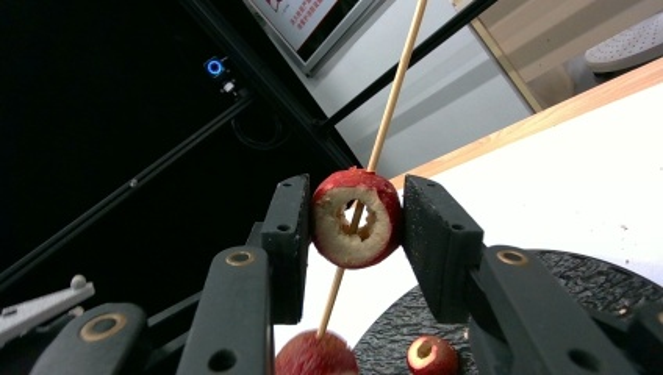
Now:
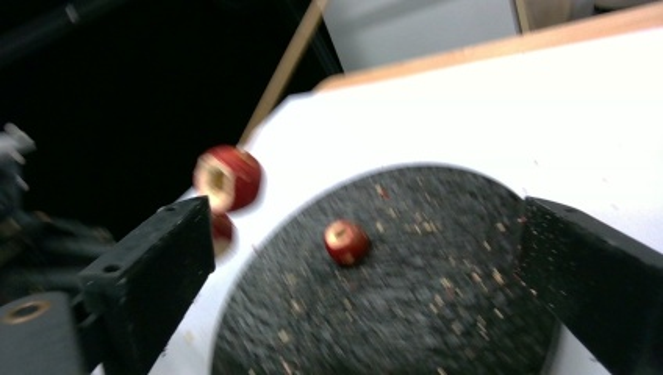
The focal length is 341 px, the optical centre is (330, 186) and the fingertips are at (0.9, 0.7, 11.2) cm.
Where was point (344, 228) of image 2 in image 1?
[429, 347]
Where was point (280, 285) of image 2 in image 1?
out of view
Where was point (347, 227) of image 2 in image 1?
[433, 345]
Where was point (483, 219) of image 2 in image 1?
[594, 304]
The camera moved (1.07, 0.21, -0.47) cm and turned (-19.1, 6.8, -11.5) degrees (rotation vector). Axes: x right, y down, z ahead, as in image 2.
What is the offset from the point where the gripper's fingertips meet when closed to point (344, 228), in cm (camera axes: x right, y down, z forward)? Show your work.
Match in image 1: (429, 347)
Lens distortion: small
With the camera's turn undone = (429, 347) rotated by (19.1, -6.8, 11.5) degrees = (360, 232)
Disparity in x = 360 - 344 = 16 px
Pixels from centre = 360 - 330 = 30 px
Depth = (focal length * move right - pixels from centre * move ahead) / disparity = (341 * 1.07 - 30 * (-0.47)) / 16 = (364.87 - (-14.1)) / 16 = 378.97 / 16 = 23.7 cm
Right of the camera = (x - centre x) * depth / focal length = (344 - 330) * 23.7 / 341 = 1.0 cm
Down from the camera = (y - centre y) * depth / focal length = (228 - 186) * 23.7 / 341 = 2.9 cm
Offset = (right, down, depth) - fingertips = (1.0, 2.9, 23.7) - (0.9, 0.7, 11.2) = (0.1, 2.2, 12.5) cm
Would the fingertips close on that exact spot? no
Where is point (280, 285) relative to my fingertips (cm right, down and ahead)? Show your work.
Match in image 1: out of view, so can't triangulate
Depth ≈ 24.9 cm
Right of the camera = (x - centre x) * depth / focal length = (280 - 330) * 24.9 / 341 = -3.7 cm
Down from the camera = (y - centre y) * depth / focal length = (285 - 186) * 24.9 / 341 = 7.2 cm
Offset = (right, down, depth) - fingertips = (-3.7, 7.2, 24.9) - (0.9, 0.7, 11.2) = (-4.6, 6.5, 13.7) cm
Would the fingertips close on that exact spot? no
